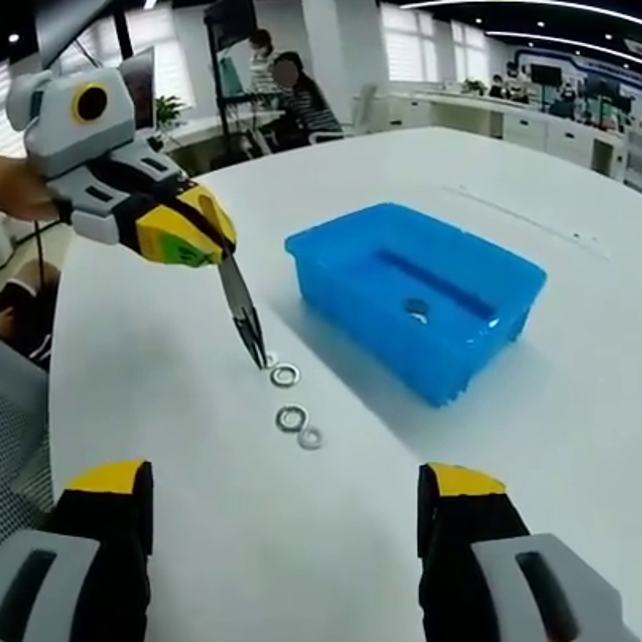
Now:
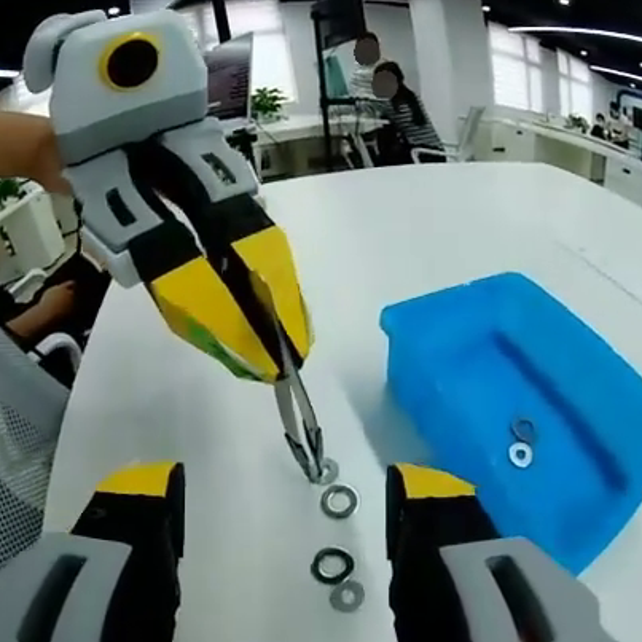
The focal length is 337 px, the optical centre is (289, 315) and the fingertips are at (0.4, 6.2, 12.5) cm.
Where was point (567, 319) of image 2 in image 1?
[433, 224]
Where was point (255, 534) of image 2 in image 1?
[226, 413]
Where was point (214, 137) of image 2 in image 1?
[145, 148]
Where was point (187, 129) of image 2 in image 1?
[127, 147]
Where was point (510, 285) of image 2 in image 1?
[386, 212]
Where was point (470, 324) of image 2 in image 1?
[359, 244]
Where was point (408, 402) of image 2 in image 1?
[319, 301]
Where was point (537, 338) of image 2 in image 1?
[415, 246]
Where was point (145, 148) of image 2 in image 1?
[101, 163]
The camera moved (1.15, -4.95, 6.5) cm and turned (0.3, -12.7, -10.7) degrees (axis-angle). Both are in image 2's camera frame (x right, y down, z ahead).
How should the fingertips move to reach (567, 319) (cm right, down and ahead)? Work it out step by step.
Same point in image 1: (433, 224)
Lens distortion: too large to triangulate
Depth ≈ 15.9 cm
Right of the camera ≈ 17.6 cm
Down from the camera ≈ 0.3 cm
Offset = (right, down, depth) − fingertips = (17.6, 0.3, 15.9) − (0.4, 6.2, 12.5) = (17.2, -5.9, 3.4) cm
Between the fingers? no
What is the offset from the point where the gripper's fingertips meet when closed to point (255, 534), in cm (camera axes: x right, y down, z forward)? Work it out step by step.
Same point in image 1: (226, 413)
Lens distortion: too large to triangulate
Depth ≈ 13.9 cm
Right of the camera ≈ -1.6 cm
Down from the camera ≈ 10.7 cm
Offset = (right, down, depth) − fingertips = (-1.6, 10.7, 13.9) − (0.4, 6.2, 12.5) = (-2.0, 4.5, 1.4) cm
Between the fingers? no
